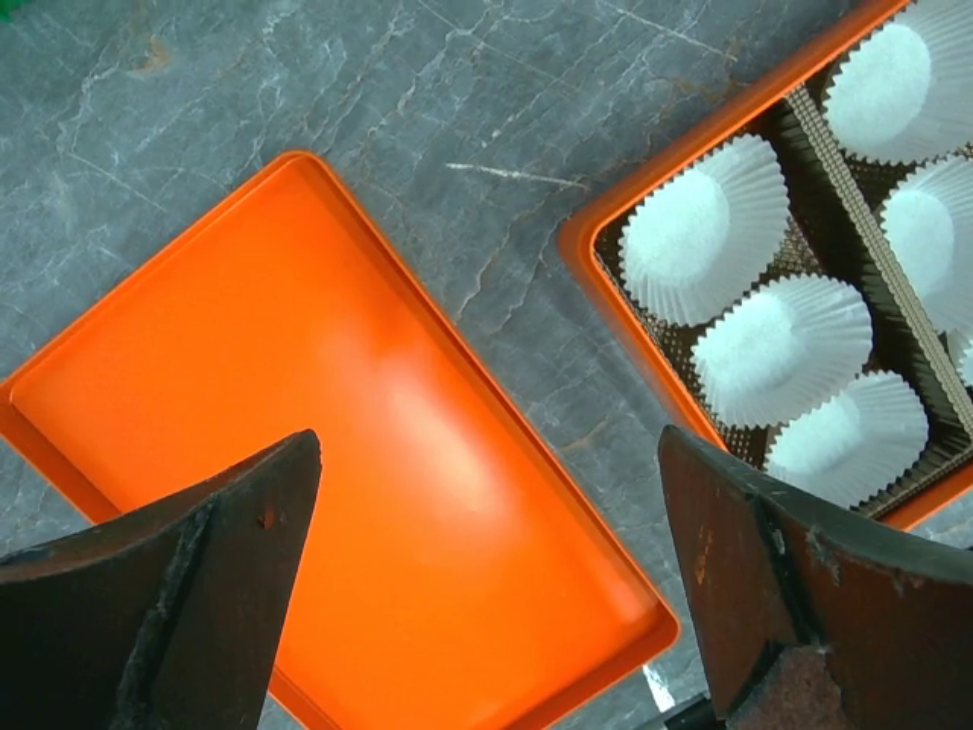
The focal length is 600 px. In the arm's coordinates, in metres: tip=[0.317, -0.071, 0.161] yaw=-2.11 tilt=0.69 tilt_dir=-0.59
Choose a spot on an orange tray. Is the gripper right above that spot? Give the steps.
Orange tray: at (467, 596)
Going straight down, the gripper lands at: (481, 346)
Error right in the picture ≈ -0.009 m
Error up in the picture ≈ -0.141 m
Picture right, in the arm's axes = (cos(yaw), sin(yaw)) = (cos(-2.11), sin(-2.11)) = (-0.513, -0.858)
Picture up, in the arm's axes = (-sin(yaw), cos(yaw)) = (0.858, -0.513)
Move = error right · picture right + error up · picture up = -0.009 · (-0.513, -0.858) + (-0.141) · (0.858, -0.513) = (-0.116, 0.080) m
Target = tip + move = (0.317, -0.071) + (-0.116, 0.080) = (0.201, 0.009) m
Distance to move = √((-0.116)² + 0.080²) = 0.141 m
Lined up (within 0.02 m)? 0.141 ≥ 0.02, so no
